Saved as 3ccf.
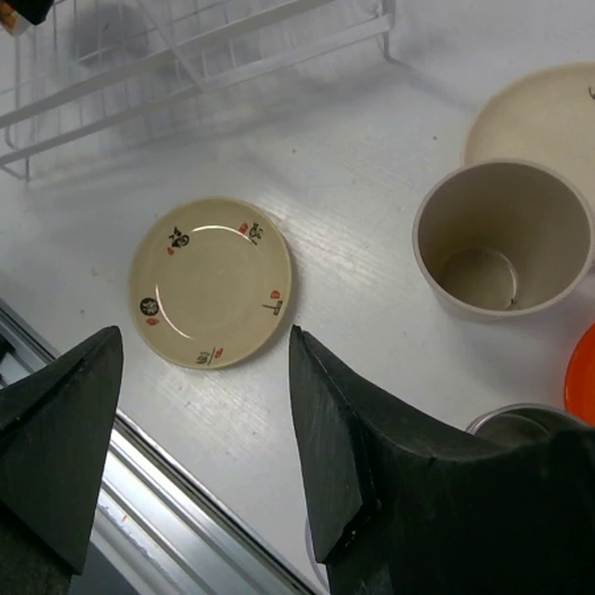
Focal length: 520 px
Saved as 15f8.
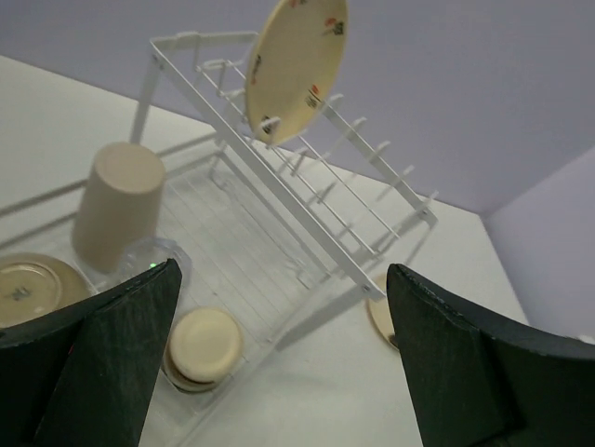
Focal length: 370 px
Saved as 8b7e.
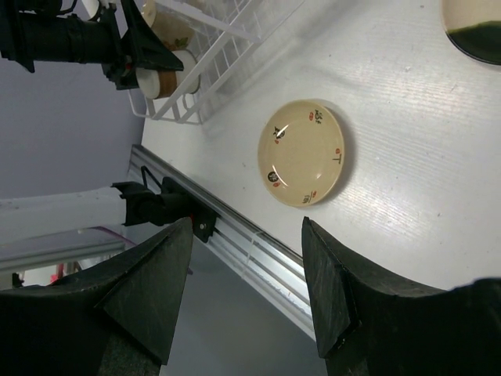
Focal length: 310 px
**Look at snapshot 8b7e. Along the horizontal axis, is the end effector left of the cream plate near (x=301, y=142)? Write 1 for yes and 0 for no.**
1

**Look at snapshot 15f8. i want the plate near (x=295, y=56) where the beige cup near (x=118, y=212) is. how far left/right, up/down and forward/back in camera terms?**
162 mm left, 149 mm down, 16 mm back

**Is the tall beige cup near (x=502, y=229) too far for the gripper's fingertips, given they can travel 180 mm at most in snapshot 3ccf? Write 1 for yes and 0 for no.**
1

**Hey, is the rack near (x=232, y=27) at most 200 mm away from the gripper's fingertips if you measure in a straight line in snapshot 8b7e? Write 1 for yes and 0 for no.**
0

